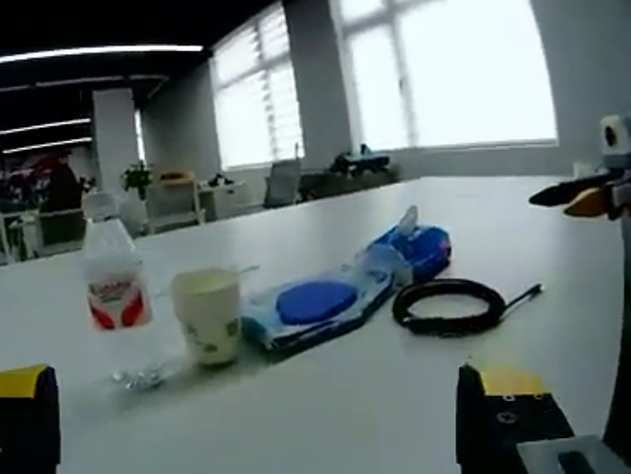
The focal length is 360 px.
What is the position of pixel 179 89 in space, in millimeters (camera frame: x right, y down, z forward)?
(-2024, -2228, 4844)

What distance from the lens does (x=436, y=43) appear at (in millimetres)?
2215

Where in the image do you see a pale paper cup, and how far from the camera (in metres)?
(206,316), 0.303 metres

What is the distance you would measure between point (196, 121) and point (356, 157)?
3.266 metres

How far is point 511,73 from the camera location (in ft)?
6.214

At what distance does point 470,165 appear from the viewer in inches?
89.71

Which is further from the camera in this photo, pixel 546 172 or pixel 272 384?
pixel 546 172

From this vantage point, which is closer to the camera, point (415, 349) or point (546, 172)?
point (415, 349)

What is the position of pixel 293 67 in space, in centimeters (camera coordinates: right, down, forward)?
(-18.5, -165.9, 326.1)

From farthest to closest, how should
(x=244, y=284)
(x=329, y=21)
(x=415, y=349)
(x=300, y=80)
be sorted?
(x=300, y=80) → (x=329, y=21) → (x=244, y=284) → (x=415, y=349)

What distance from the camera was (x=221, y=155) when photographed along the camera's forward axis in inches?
184.37

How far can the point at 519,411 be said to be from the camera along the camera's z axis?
0.075 meters

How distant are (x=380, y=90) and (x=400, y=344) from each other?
2.700 m

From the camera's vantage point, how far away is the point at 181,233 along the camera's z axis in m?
1.052

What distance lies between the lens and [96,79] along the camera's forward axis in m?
3.903

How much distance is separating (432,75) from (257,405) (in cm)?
258.0

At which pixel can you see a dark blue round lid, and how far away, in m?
[317, 303], 0.417 m

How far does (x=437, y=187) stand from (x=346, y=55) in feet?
6.347

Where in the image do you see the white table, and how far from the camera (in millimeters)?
(375, 452), 206 millimeters

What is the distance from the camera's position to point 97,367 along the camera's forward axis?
313mm
